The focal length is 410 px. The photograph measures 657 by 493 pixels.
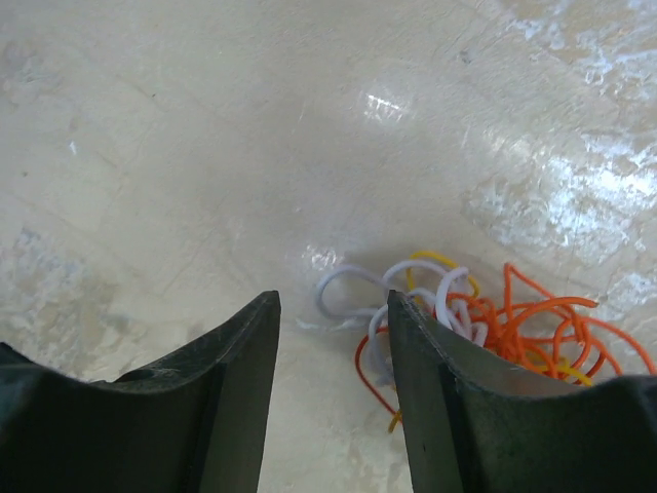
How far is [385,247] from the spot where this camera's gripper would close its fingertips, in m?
0.043

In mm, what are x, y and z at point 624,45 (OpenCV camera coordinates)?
(103, -74, 143)

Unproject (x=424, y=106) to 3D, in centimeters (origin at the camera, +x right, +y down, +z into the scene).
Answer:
(3.6, -6.1, 16.7)

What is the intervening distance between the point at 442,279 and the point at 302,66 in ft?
0.372

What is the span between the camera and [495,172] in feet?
0.529

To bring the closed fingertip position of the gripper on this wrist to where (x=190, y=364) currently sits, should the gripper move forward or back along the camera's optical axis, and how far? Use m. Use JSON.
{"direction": "back", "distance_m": 0.068}

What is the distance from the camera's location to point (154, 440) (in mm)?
54

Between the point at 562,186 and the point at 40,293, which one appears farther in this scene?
the point at 40,293

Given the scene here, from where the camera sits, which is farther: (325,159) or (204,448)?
(325,159)

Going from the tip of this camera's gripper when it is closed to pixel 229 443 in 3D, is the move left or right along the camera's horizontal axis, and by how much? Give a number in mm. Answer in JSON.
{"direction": "left", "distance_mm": 21}

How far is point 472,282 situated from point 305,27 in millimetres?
134

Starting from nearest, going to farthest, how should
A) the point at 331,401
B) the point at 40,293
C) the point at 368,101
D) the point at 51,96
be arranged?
the point at 368,101 < the point at 331,401 < the point at 51,96 < the point at 40,293

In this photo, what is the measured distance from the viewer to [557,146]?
15.3 centimetres

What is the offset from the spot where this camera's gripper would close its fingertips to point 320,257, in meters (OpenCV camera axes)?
(-0.006, -0.016, 0.040)

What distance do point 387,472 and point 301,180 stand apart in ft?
0.474

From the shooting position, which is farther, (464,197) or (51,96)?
(51,96)

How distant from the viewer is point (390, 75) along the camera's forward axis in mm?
170

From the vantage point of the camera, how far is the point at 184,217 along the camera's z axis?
0.212 m

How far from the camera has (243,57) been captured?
0.191 m

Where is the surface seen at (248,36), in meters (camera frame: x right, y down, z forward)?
(-0.041, -0.102, 0.189)

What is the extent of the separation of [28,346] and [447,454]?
0.965ft

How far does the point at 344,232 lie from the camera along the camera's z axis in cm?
18.4

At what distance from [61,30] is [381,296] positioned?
9.10 inches

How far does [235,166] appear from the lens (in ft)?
0.652

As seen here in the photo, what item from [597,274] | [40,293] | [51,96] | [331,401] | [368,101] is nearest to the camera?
[597,274]

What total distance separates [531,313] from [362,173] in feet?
0.294

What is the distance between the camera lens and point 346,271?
186 mm
